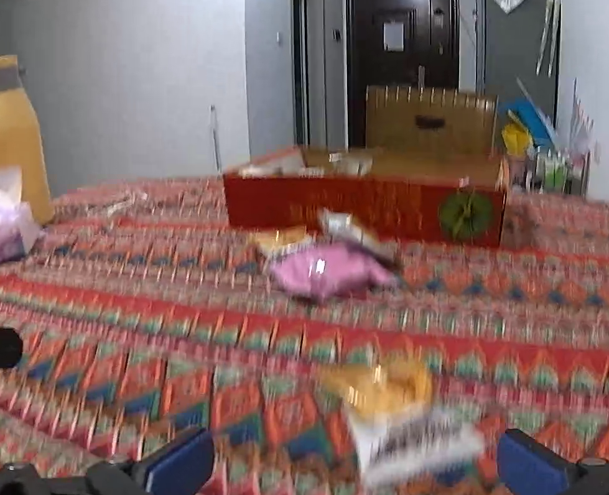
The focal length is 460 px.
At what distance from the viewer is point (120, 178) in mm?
3441

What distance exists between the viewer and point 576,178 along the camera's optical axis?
5.967 ft

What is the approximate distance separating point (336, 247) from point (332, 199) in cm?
10.5

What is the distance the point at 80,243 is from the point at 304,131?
139.46 inches

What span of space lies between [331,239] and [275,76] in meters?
3.146

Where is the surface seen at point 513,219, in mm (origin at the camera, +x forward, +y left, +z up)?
(557, -267, 43)

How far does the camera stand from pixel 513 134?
246.8 cm

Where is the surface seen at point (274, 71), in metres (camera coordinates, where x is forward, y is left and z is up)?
(3.257, 0.247, 1.311)

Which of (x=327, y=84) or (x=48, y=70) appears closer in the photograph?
(x=48, y=70)

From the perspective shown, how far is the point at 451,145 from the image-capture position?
127.3 cm

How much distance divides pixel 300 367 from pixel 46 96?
13.673 feet

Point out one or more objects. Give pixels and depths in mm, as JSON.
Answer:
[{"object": "pink packet", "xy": [322, 274], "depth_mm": 374}, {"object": "yellow-and-white snack", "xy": [400, 417], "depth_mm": 201}]

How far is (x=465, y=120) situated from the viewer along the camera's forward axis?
1260 millimetres

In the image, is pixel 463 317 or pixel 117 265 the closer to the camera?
pixel 463 317

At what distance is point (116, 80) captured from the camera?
10.393ft

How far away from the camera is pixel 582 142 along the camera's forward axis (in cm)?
192.1

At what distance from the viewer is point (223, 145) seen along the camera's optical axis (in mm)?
3061

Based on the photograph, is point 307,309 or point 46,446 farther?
point 307,309
